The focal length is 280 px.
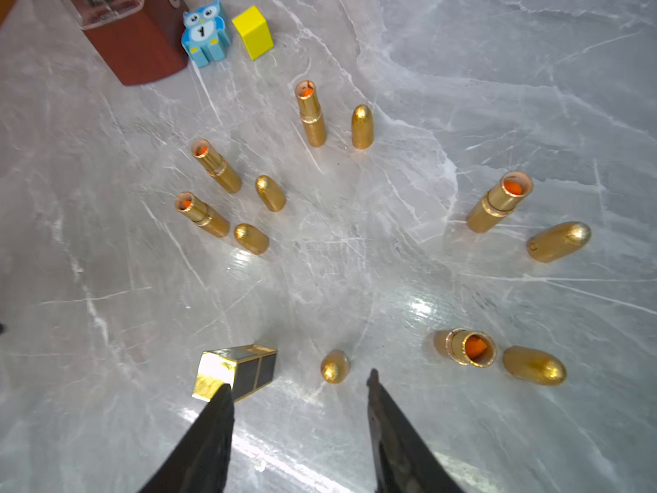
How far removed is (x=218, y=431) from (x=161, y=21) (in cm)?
37.6

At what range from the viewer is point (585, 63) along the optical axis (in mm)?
250

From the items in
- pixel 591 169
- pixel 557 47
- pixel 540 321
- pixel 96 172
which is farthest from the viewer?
pixel 96 172

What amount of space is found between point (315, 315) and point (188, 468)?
16.8cm

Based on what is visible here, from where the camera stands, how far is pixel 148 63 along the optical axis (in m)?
0.298

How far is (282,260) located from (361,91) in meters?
0.173

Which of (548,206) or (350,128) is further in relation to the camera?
(350,128)

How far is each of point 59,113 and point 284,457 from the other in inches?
18.43

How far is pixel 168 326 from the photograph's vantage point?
0.238m

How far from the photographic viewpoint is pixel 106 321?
0.811 ft

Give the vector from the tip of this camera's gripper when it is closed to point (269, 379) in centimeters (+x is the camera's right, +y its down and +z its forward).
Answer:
(-3.7, 4.6, 11.4)

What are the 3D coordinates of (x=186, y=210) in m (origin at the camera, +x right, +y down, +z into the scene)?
(-0.108, -0.025, 0.199)

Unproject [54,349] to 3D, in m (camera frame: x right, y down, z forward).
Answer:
(-0.269, 0.095, 0.246)

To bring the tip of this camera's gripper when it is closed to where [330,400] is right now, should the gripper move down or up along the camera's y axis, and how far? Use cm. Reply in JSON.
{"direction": "down", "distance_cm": 5.8}

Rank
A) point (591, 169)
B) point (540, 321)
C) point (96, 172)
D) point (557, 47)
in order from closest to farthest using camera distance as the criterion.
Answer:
point (540, 321)
point (591, 169)
point (557, 47)
point (96, 172)

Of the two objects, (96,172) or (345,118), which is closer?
(345,118)

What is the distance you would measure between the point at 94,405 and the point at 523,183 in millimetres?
366

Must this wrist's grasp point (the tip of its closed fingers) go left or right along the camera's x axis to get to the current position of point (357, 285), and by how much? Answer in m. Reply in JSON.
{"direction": "right", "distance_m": 0.031}

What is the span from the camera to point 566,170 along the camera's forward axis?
230mm

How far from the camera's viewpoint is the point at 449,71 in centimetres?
26.6

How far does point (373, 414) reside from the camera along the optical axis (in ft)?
0.305

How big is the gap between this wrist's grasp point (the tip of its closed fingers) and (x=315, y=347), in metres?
0.126

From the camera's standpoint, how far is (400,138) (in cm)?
25.5

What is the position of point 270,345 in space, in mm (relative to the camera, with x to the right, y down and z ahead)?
(-48, 75, 223)

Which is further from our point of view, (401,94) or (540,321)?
(401,94)

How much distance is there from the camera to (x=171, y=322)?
0.239 metres

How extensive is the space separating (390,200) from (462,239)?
6.2 centimetres
